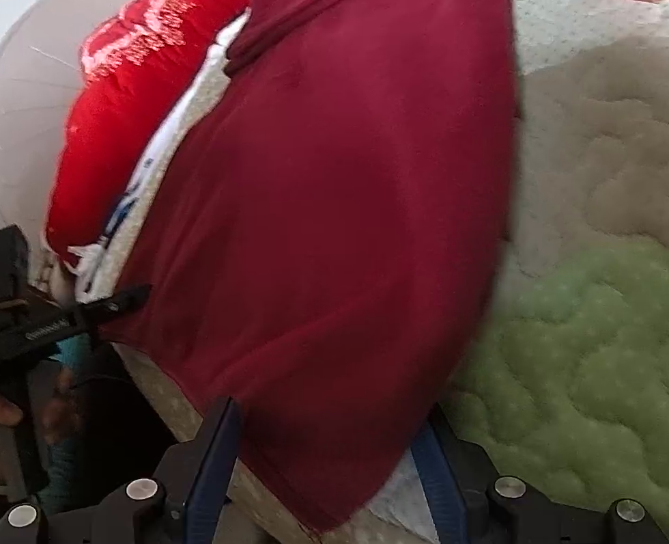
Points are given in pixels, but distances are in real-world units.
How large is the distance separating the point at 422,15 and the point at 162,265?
0.209m

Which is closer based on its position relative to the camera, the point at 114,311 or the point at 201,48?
the point at 114,311

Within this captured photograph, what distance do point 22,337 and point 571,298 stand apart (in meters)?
0.282

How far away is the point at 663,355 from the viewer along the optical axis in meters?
0.062

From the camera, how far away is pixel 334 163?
0.163m

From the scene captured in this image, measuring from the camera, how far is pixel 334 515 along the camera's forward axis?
0.349ft

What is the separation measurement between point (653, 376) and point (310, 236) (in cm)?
12.2

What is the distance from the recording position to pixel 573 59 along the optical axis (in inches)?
4.09

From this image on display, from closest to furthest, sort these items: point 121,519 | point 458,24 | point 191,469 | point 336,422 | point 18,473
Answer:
point 121,519 → point 191,469 → point 336,422 → point 458,24 → point 18,473

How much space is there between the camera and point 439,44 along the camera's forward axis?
0.146 m

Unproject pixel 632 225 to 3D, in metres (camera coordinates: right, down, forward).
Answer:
(0.066, -0.011, 0.076)

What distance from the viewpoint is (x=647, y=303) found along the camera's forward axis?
0.068 meters

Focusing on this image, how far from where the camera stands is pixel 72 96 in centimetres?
126.3

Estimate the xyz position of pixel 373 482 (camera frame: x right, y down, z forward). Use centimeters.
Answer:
(1.1, 5.6, 10.3)

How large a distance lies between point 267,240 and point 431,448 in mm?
115

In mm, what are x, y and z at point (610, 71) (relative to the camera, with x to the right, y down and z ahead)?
(80, -59, 92)

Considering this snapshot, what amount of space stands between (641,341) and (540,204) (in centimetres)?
4.5

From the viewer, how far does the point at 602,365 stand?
0.072 m

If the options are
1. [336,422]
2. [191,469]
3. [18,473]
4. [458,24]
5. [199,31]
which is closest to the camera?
[191,469]

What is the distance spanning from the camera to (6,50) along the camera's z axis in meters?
1.062

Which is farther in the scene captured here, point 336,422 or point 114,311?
point 114,311

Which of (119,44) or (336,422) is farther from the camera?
(119,44)

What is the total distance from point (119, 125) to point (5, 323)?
1.822ft
